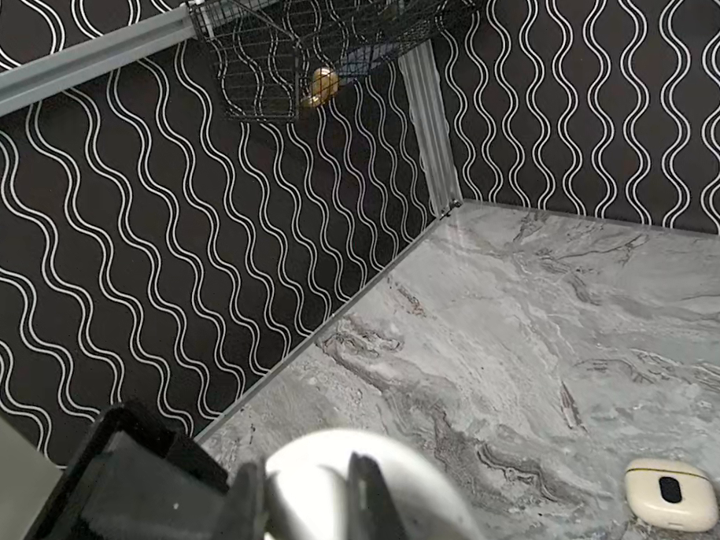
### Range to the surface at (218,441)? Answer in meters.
0.585

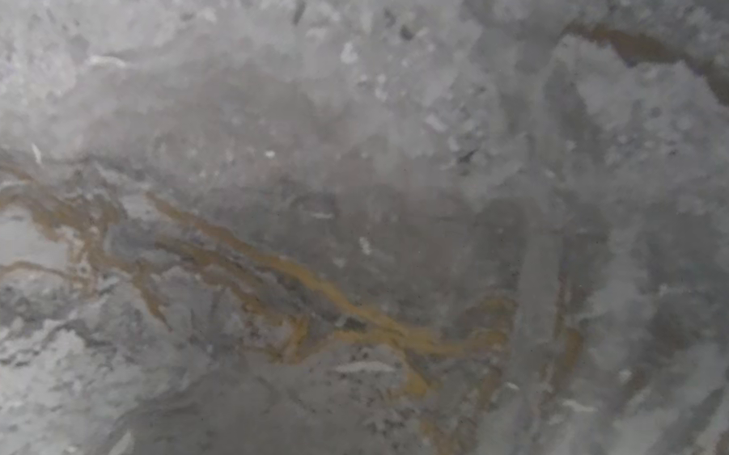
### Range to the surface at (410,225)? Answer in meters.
0.100

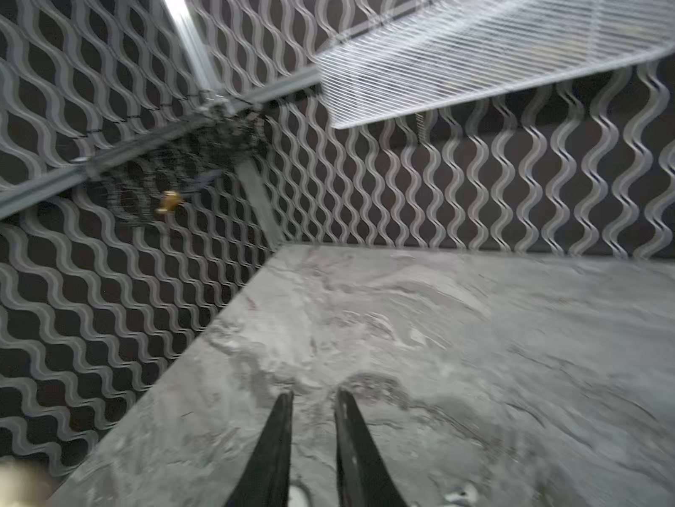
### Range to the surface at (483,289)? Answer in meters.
0.533

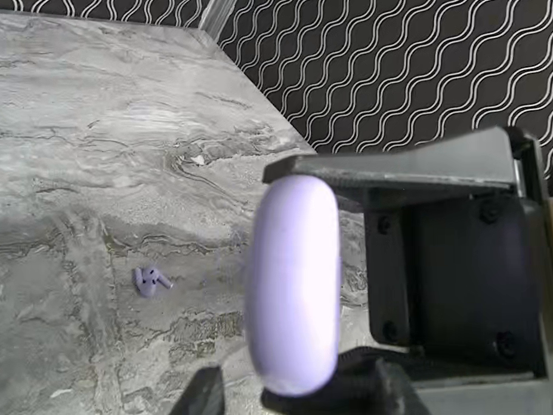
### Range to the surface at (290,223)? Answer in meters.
0.092

